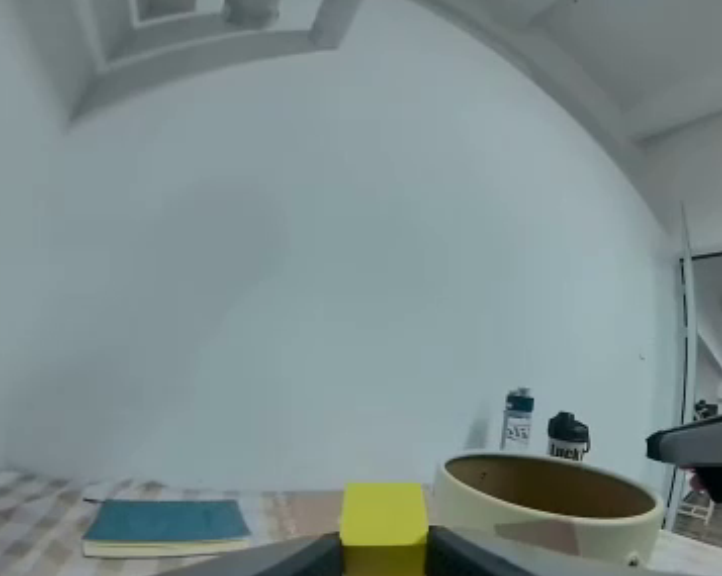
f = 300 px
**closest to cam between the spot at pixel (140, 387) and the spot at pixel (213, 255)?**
spot at pixel (140, 387)

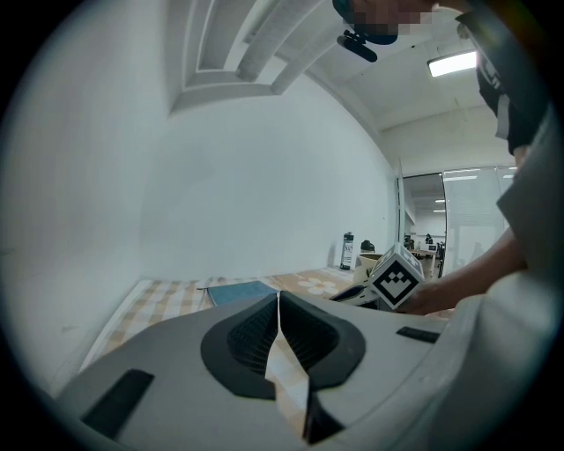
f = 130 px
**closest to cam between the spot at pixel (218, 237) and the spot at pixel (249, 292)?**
spot at pixel (249, 292)

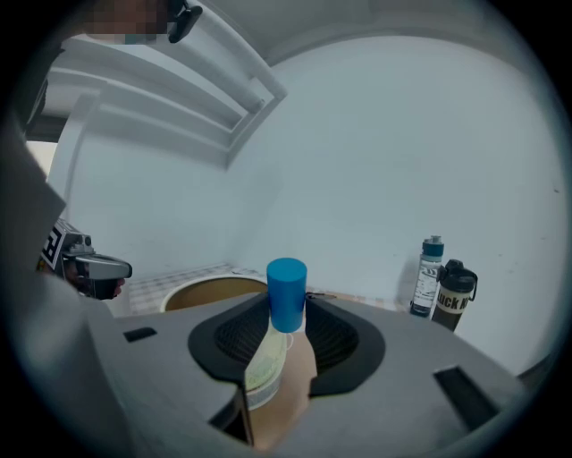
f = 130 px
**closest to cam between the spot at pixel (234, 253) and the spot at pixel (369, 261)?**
spot at pixel (369, 261)

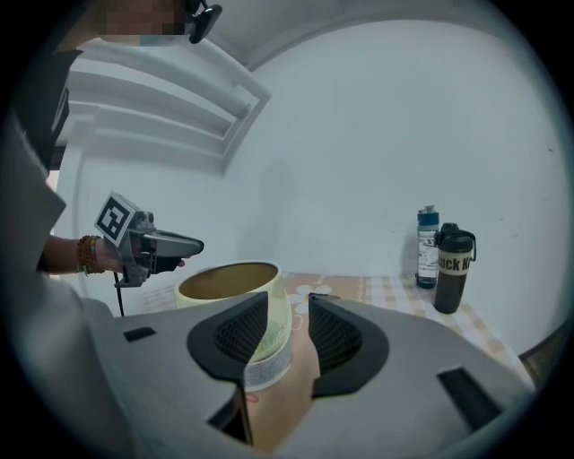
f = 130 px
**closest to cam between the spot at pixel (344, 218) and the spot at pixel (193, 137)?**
spot at pixel (344, 218)

